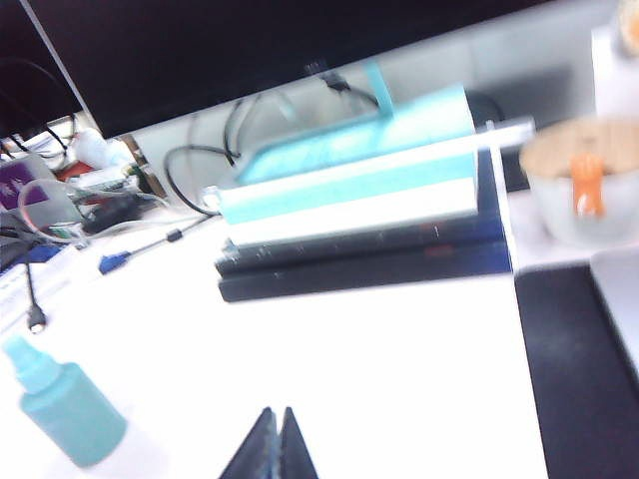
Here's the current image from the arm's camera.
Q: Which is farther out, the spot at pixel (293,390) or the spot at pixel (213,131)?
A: The spot at pixel (213,131)
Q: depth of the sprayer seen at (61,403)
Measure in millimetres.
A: Around 320 mm
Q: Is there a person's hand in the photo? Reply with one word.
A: No
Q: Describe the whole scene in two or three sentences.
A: A bright white desk holds a small teal bottle, a stack of flat dark items with a teal and white object on top, and a pale container with a tan top and an orange tab. Black cables and assorted clutter lie toward the back left, beneath a large dark screen. The tips of a dark gripper show at the bottom edge.
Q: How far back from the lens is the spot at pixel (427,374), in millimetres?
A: Around 323 mm
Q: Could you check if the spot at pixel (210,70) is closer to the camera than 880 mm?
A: Yep
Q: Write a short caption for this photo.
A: Cluttered white desk beneath a dark screen
